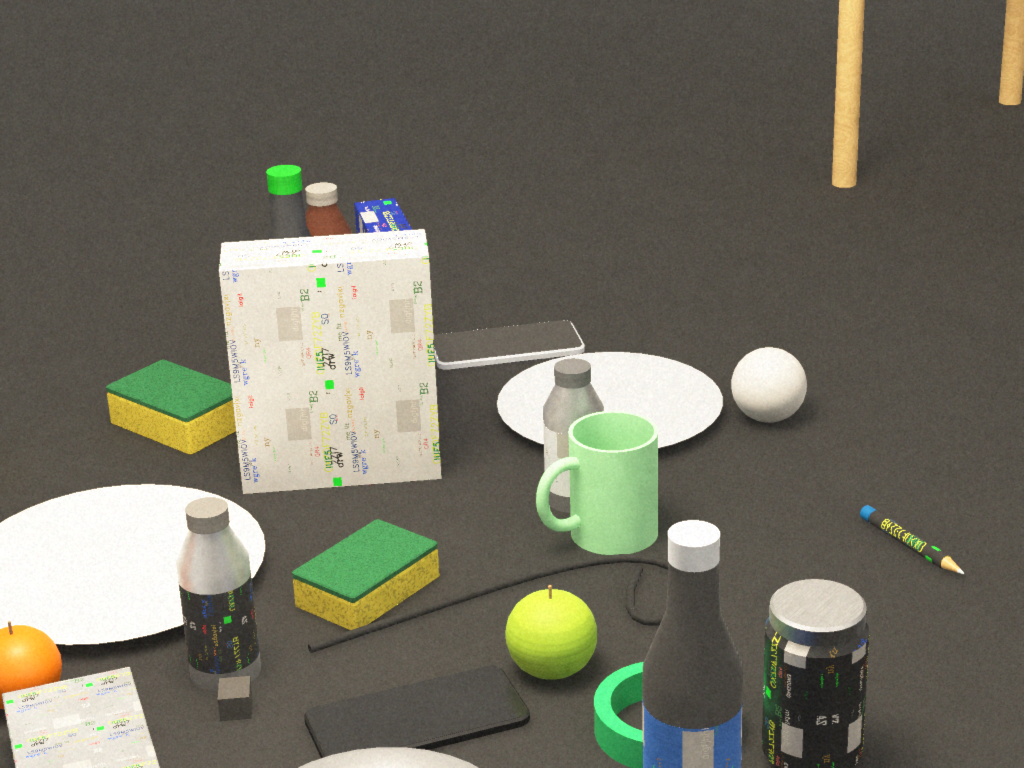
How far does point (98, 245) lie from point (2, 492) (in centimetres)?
56.6

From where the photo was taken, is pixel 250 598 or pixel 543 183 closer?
pixel 250 598

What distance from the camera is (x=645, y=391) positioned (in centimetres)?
181.0

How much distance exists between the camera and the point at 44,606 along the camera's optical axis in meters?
1.511

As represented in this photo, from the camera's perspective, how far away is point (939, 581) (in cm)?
150.8

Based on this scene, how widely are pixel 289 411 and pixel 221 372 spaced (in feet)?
0.879

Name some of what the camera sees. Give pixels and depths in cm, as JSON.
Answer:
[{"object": "phone", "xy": [420, 714], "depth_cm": 136.1}]

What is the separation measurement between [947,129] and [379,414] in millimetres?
1091

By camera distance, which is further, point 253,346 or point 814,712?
point 253,346

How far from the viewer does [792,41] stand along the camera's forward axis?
2814mm

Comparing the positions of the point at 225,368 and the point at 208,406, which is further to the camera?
the point at 225,368

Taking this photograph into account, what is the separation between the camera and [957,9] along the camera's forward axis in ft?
9.627

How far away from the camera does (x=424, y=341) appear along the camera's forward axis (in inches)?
63.84

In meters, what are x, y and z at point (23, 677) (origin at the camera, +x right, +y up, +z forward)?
(-0.340, -0.204, 1.365)

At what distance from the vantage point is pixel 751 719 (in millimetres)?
1356

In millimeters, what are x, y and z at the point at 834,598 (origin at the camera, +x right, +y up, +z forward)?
(209, -139, 1271)

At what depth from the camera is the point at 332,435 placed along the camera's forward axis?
1.651 meters

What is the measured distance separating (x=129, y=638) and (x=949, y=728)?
59.2 centimetres
